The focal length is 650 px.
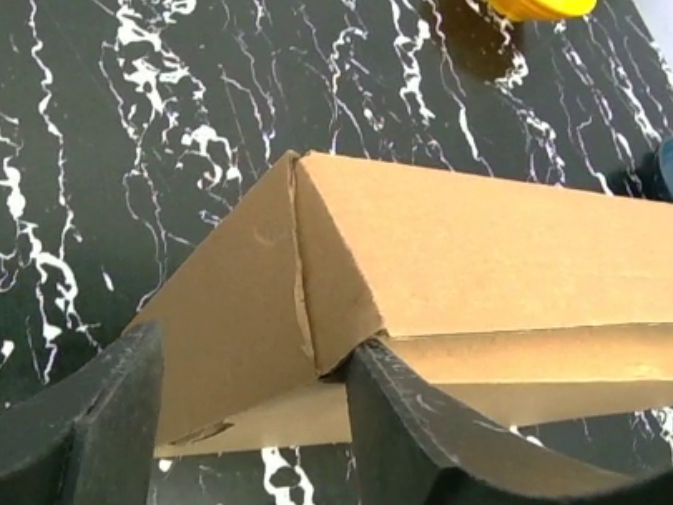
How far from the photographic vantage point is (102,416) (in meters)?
0.094

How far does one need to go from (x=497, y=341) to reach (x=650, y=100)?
0.623 m

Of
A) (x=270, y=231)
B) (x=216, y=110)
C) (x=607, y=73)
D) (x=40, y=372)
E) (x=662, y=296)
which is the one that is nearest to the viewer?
(x=270, y=231)

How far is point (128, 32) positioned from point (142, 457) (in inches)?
13.42

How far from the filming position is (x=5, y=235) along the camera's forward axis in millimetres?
302

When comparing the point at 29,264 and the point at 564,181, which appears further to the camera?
the point at 564,181

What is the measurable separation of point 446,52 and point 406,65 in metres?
0.055

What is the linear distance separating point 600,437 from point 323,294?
0.364m

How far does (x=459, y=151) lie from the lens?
508 mm

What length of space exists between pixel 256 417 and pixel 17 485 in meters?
0.126

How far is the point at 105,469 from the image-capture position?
96 millimetres

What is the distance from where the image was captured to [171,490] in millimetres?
290

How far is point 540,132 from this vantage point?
1.882ft

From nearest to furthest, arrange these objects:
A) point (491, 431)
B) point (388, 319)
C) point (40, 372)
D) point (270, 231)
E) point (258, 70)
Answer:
1. point (491, 431)
2. point (388, 319)
3. point (270, 231)
4. point (40, 372)
5. point (258, 70)

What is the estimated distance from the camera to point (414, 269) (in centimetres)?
15.0

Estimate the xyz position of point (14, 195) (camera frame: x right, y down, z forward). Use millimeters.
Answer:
(-163, -29, 313)

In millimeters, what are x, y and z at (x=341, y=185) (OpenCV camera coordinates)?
(1, -16, 160)

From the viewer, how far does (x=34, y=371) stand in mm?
282

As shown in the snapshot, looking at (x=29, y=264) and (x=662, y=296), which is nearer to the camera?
(x=662, y=296)

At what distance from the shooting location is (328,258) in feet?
0.489

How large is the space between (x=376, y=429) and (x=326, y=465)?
0.242 metres

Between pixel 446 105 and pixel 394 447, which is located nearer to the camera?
pixel 394 447

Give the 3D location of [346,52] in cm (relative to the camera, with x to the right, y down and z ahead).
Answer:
(0.7, -15.1, 49.5)
